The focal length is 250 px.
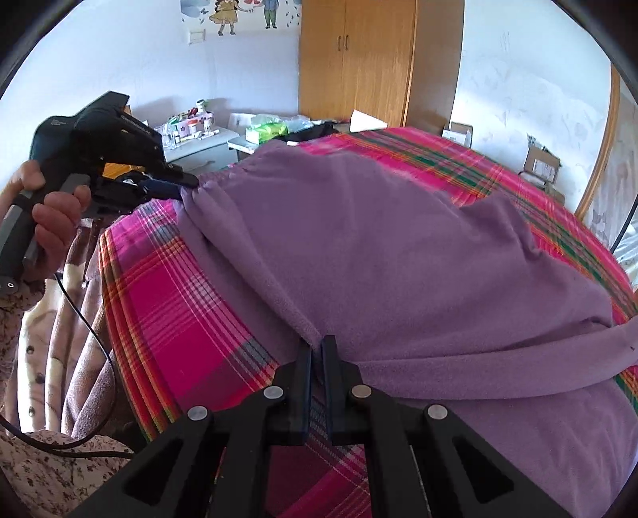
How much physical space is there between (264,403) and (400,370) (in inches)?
2.95

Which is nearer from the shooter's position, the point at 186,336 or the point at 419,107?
the point at 186,336

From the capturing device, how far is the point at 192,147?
0.799 metres

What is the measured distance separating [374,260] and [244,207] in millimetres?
120

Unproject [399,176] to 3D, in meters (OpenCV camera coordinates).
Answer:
(0.078, -0.097, 0.208)

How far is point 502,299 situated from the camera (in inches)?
5.02

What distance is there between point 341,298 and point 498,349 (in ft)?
0.338

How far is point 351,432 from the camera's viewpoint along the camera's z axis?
0.062 metres

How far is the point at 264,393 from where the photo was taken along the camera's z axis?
7.4 centimetres

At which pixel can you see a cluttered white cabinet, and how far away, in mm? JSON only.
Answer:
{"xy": [198, 142], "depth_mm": 826}

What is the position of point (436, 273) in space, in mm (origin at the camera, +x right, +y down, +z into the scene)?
(79, -3, 147)

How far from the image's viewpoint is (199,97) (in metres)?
0.952

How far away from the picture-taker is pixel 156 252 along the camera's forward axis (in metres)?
0.190

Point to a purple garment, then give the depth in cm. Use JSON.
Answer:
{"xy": [379, 255], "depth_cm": 16.1}

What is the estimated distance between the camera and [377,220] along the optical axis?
179 millimetres

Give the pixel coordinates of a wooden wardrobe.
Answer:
(358, 59)

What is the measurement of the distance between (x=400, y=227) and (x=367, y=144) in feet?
0.965

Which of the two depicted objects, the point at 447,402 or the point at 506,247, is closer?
the point at 447,402

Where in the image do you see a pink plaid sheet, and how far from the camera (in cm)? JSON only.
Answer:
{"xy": [166, 302], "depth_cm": 15.4}

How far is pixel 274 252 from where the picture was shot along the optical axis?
0.170 metres

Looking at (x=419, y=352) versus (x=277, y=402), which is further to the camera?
(x=419, y=352)
